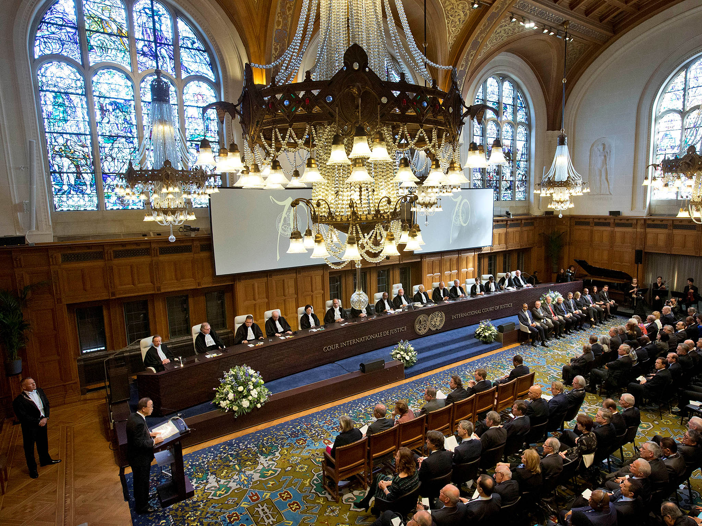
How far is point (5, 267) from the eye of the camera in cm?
796

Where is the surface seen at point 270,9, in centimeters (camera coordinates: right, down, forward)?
(-185, -584, 968)

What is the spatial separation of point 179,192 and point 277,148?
257 cm

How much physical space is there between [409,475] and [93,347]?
8.13 meters

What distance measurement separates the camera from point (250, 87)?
3.73 meters

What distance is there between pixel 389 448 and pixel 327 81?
178 inches

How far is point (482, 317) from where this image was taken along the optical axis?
11.6 metres

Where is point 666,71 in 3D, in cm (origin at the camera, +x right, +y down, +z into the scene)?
(1018, -618, 1356)

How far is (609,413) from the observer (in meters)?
5.39

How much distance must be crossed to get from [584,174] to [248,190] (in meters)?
12.8

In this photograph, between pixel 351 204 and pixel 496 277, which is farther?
pixel 496 277

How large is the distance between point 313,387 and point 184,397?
2196 millimetres

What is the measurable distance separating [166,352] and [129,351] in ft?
7.15

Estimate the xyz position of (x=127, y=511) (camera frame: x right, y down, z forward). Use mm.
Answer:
(-2749, 3065, 5176)

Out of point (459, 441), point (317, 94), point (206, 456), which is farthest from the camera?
point (206, 456)

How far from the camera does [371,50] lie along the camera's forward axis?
385 centimetres

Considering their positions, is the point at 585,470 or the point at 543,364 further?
the point at 543,364

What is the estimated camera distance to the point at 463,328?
11328 millimetres

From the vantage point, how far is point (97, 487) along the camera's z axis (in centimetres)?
575

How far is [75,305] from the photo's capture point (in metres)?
9.02

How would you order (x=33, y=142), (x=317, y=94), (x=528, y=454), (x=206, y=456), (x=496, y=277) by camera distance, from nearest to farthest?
(x=317, y=94), (x=528, y=454), (x=206, y=456), (x=33, y=142), (x=496, y=277)

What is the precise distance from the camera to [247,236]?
10.5m

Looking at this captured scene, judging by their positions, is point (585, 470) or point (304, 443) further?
point (304, 443)
